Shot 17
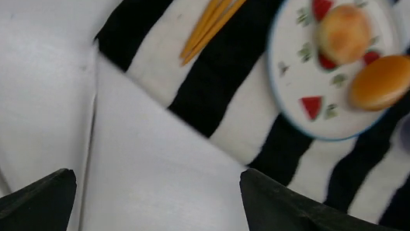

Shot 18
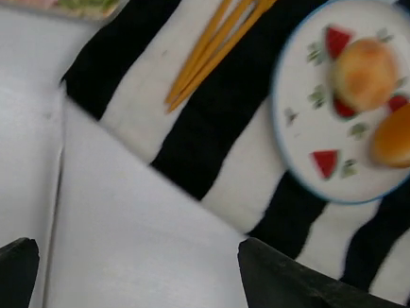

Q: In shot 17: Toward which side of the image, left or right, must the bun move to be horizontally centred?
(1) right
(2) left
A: (2)
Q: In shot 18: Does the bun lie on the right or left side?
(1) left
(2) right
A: (2)
